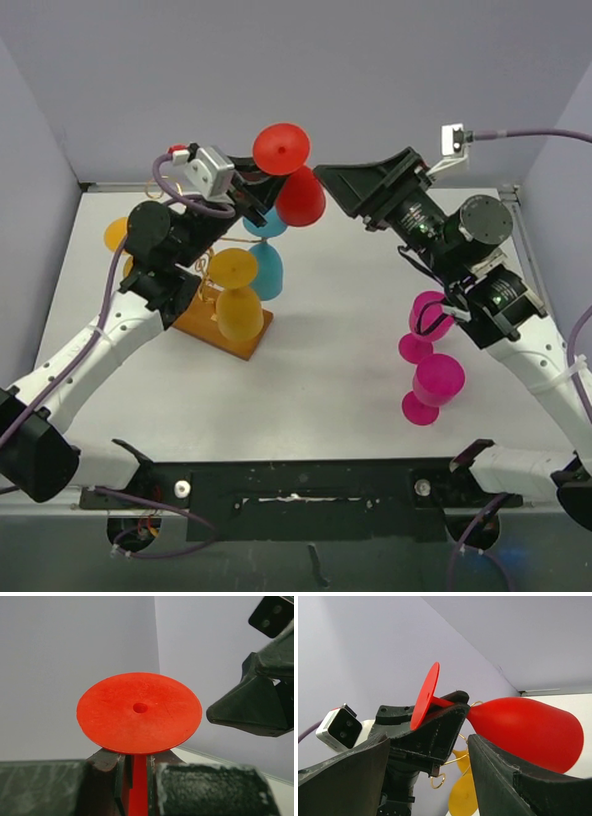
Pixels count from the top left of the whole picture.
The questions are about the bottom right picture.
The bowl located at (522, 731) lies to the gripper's right.
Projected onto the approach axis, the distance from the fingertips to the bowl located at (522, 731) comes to 0.029 m.
